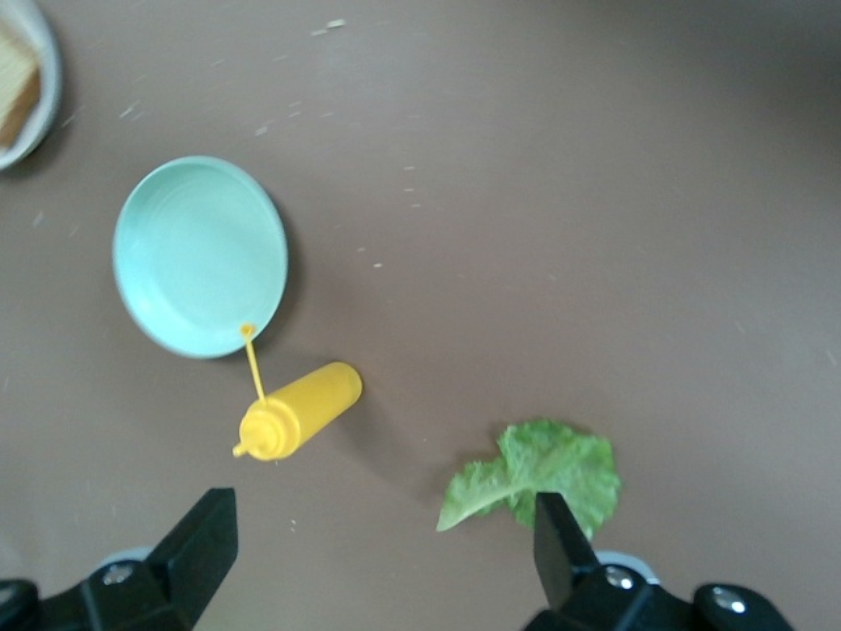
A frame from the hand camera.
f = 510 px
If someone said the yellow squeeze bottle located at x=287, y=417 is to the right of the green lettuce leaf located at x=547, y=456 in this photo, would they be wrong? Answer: Yes
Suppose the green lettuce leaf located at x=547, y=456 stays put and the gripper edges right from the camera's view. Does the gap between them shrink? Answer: Yes
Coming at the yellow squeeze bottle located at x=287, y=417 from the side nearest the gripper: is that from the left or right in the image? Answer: Right
